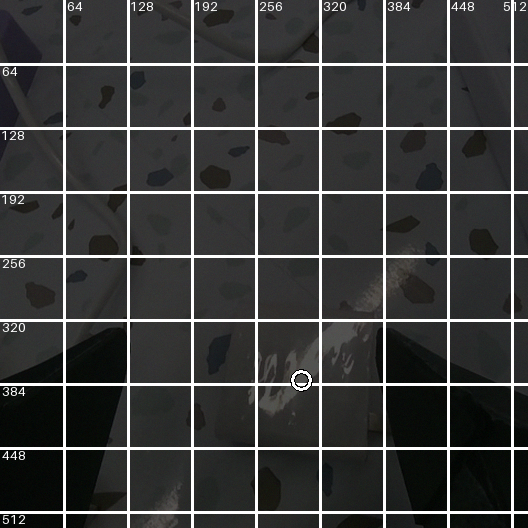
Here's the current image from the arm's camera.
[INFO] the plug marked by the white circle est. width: 5.4 cm
